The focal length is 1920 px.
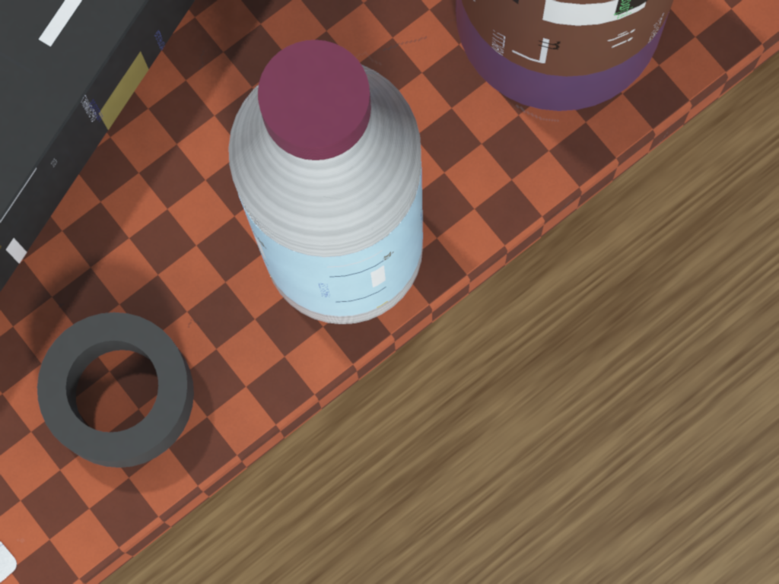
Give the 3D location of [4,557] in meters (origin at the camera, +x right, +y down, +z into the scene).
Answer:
(-0.134, 0.092, 0.667)

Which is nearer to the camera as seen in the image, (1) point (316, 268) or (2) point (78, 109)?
(1) point (316, 268)

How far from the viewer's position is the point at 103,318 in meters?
0.67

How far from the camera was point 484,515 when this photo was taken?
139.1 cm

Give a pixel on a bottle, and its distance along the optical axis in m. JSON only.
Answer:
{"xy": [331, 182], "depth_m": 0.537}

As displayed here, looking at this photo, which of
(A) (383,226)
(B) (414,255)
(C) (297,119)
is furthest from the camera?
(B) (414,255)

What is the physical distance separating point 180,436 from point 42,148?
0.366 ft

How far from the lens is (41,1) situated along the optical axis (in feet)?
2.17

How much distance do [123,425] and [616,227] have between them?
807mm

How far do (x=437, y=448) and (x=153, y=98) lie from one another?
73.5 cm

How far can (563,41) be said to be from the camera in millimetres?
623

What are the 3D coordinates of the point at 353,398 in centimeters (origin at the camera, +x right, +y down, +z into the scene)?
(-2.7, 7.9, 141.1)

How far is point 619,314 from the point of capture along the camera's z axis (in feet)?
4.66

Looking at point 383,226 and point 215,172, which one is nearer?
point 383,226

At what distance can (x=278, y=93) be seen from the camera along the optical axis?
1.682 ft

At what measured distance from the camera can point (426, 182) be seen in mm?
692

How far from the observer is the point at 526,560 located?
1384mm

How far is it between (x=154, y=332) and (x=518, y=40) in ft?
0.53
